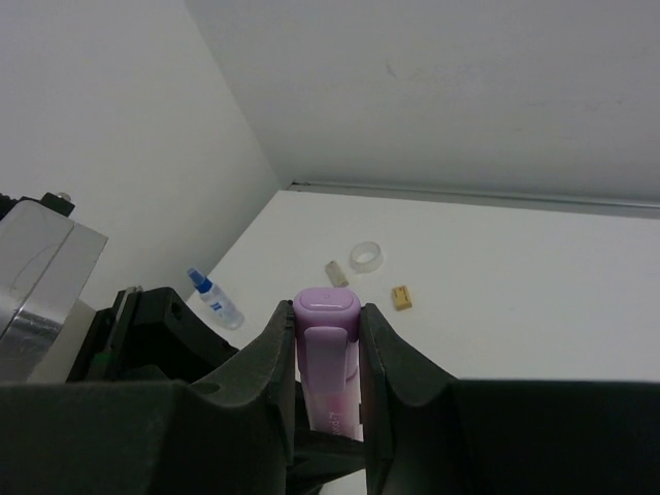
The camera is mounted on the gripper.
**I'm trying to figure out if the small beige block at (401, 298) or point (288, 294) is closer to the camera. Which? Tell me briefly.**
That would be the small beige block at (401, 298).

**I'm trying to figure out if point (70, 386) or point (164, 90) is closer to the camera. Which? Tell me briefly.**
That would be point (70, 386).

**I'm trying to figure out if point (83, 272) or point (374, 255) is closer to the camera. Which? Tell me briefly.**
That would be point (83, 272).

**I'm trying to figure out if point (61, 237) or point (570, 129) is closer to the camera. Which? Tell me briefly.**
That would be point (61, 237).

